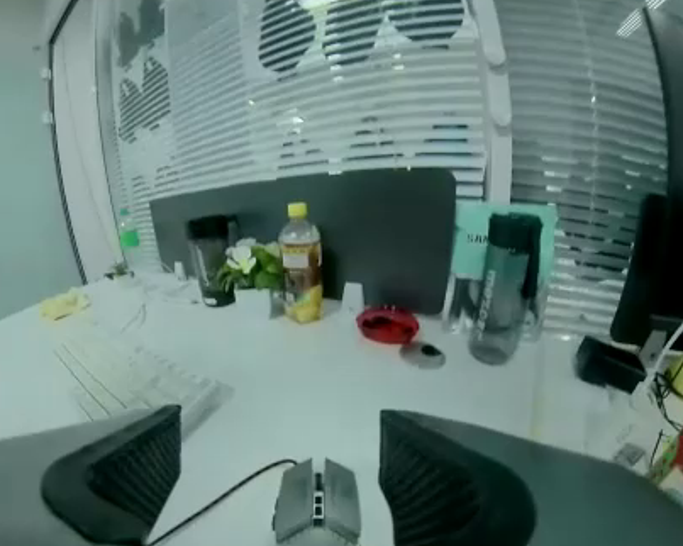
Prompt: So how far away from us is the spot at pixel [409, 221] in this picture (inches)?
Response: 15.9 inches

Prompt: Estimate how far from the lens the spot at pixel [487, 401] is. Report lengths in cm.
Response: 27.4 centimeters

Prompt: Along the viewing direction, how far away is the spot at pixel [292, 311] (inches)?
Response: 17.2 inches

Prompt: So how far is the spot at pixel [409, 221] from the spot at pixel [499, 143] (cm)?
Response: 18.0 centimeters

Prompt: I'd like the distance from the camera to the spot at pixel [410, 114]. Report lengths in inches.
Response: 16.1 inches

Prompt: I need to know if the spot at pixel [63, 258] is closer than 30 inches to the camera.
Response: no

